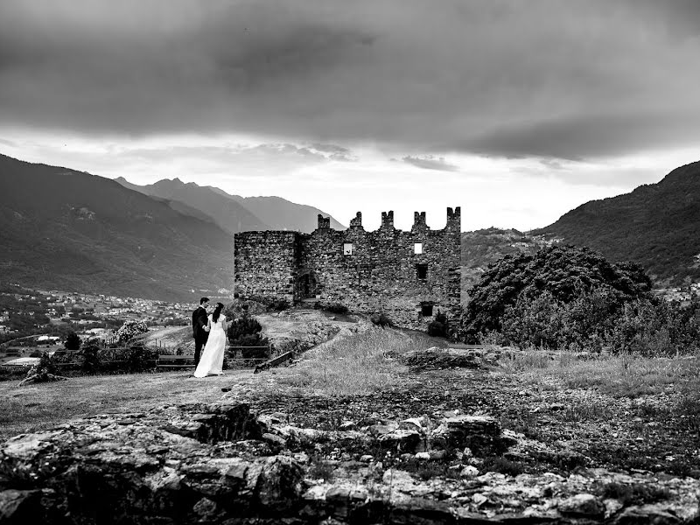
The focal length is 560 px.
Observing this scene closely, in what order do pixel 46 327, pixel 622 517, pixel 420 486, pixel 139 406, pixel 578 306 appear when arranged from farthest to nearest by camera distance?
pixel 46 327 → pixel 578 306 → pixel 139 406 → pixel 420 486 → pixel 622 517

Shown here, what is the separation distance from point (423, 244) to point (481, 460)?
108 feet

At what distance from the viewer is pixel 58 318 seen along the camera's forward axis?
210 feet

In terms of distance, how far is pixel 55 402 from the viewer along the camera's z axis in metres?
11.9

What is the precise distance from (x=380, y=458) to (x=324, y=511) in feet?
4.61

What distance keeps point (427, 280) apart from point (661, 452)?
3229 cm

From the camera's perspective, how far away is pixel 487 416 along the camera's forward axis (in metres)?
8.09

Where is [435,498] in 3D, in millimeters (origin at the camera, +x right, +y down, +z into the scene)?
(899, 2483, 5866)

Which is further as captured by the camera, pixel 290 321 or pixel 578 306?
pixel 290 321

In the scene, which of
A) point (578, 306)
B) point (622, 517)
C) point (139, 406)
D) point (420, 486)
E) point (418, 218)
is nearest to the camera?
point (622, 517)

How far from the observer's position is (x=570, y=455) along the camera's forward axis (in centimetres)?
689

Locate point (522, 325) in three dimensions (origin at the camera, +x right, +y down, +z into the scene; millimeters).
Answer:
(7442, 2697, 23903)

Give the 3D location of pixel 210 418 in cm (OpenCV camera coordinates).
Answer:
(-197, 221, 797)

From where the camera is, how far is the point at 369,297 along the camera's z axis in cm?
3948

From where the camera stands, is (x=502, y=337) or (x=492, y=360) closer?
(x=492, y=360)

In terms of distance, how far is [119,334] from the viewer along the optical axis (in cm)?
2857

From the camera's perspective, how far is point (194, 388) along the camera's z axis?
13.6m

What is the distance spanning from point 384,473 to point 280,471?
3.96 ft

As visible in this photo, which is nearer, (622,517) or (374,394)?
(622,517)

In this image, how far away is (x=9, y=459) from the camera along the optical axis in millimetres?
6257

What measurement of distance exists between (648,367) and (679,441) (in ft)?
17.5

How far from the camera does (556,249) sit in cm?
3680

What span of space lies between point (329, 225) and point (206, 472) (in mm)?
35293
